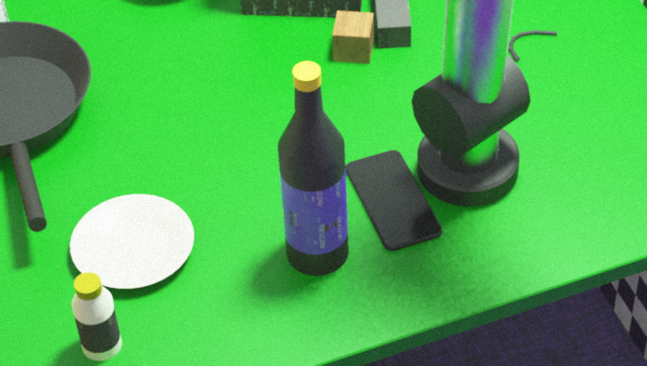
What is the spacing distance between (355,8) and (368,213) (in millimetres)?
372

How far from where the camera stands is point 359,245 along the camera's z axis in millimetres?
1881

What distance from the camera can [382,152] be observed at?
1987 millimetres

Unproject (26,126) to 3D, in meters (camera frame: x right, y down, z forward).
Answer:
(-0.392, -0.074, 2.036)

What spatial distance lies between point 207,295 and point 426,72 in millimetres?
468

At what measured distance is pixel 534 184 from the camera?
6.362 feet

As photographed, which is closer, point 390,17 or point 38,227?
point 38,227

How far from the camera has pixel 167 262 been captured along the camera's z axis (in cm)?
186.1

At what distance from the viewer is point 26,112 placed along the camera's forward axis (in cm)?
205.5

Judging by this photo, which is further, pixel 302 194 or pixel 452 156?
pixel 452 156

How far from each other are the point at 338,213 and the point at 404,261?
0.126 m

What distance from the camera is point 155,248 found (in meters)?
1.885

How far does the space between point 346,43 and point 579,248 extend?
0.439 metres

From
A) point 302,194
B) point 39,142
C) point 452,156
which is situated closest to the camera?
point 302,194

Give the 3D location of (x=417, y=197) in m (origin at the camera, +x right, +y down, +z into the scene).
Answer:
(0.117, 0.018, 1.921)

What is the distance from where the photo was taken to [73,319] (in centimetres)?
182.0

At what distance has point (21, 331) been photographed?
1.811 m

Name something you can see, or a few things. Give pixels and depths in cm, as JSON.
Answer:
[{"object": "cube", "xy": [353, 36], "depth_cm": 206.7}, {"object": "bottle", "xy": [313, 181], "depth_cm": 172.9}]
